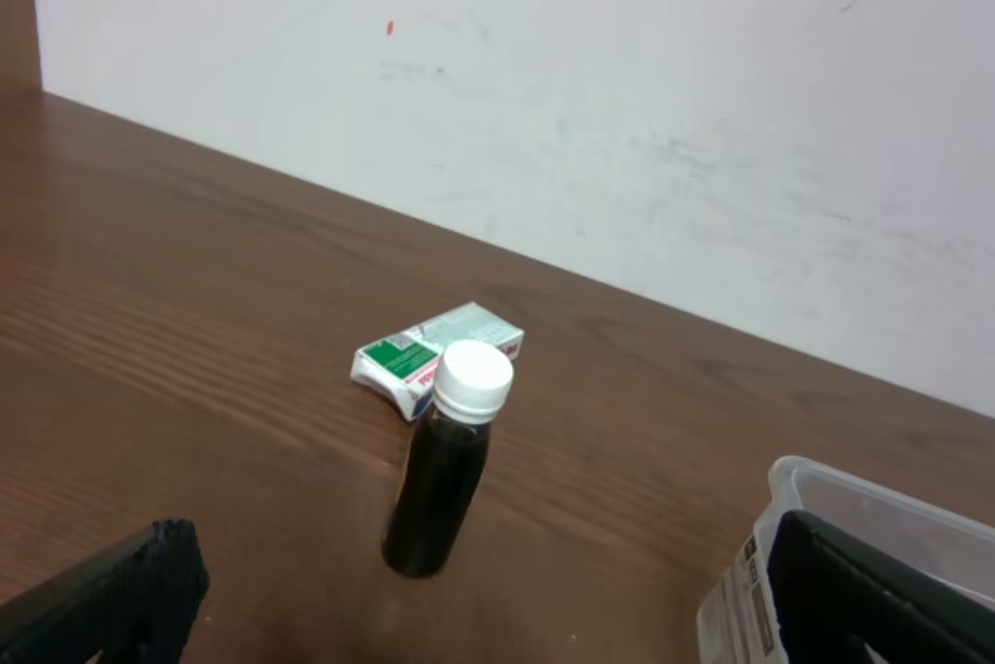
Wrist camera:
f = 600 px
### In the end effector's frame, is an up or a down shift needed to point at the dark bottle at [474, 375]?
down

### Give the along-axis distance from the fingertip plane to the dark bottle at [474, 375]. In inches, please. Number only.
5.1

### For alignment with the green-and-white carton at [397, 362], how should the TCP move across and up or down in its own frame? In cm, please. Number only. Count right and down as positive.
(-4.5, 10.1)

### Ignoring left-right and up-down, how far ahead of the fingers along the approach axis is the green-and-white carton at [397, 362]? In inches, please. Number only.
9.6

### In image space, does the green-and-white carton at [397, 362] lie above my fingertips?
yes

